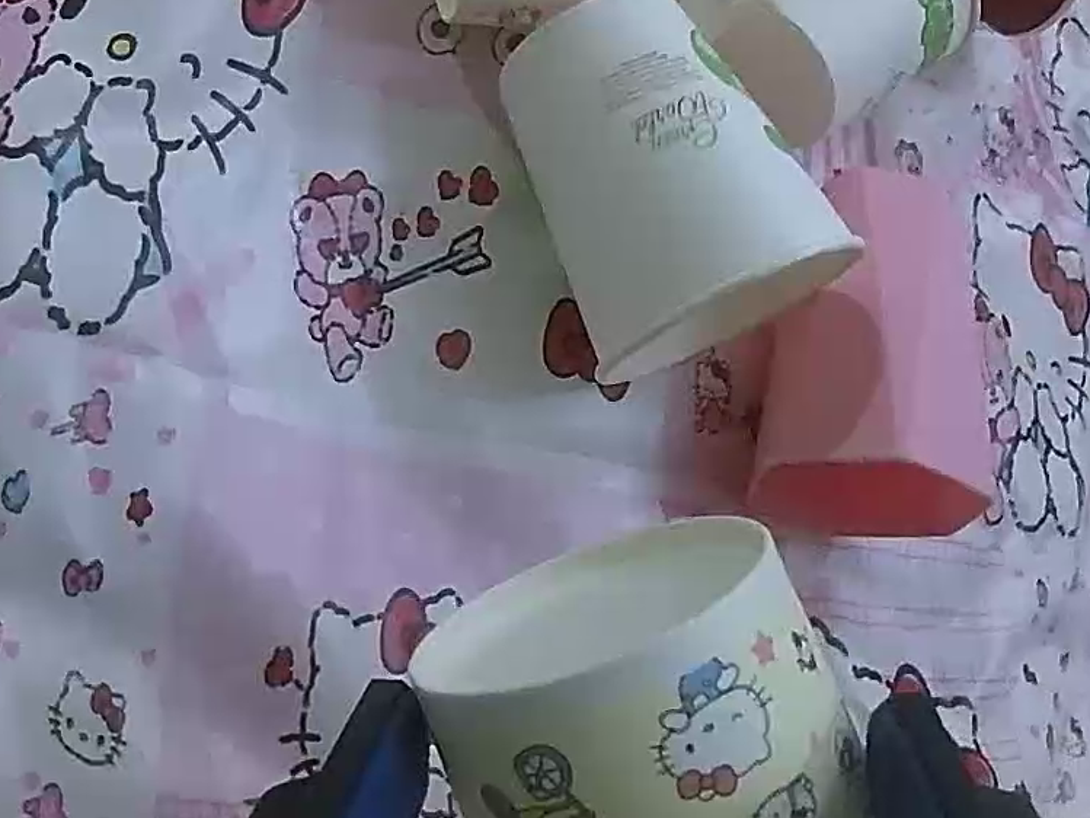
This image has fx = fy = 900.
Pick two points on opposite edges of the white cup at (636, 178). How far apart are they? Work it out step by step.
Physical size ≈ 5.5 cm
Edge pixels: (547, 221), (766, 118)
Size in pixels = √((766 − 547)² + (221 − 118)²) = 242 px
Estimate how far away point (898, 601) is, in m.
0.276
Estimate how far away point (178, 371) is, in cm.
17.2
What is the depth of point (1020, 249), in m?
0.341
